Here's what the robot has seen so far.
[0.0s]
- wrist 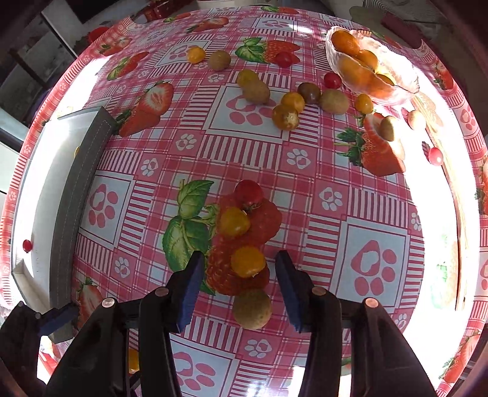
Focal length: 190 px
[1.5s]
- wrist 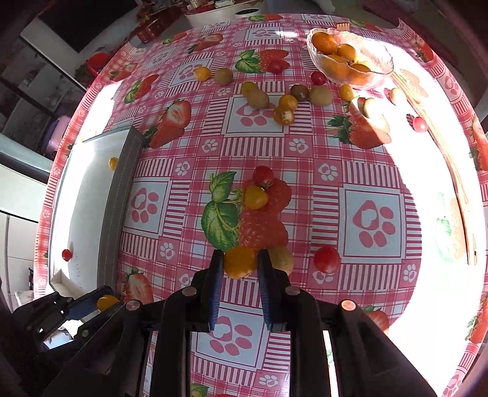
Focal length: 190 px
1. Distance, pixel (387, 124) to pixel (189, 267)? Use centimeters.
27.6
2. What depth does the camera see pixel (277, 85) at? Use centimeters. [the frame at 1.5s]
20.2
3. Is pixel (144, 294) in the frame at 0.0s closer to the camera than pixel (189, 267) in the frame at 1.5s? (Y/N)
Y.
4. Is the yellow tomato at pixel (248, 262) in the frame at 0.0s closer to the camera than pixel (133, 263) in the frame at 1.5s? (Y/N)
Y.
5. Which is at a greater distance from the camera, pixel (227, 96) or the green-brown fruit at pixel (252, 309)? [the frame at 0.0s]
pixel (227, 96)
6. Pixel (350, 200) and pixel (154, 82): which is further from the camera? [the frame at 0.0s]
pixel (154, 82)
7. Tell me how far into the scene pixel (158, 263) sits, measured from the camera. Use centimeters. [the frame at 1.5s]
18.5
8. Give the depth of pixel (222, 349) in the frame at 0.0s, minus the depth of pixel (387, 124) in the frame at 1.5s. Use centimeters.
-4.1
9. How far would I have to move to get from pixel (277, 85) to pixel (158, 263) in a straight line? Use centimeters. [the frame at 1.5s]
25.9
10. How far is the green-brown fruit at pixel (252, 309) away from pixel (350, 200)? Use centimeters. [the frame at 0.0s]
10.5
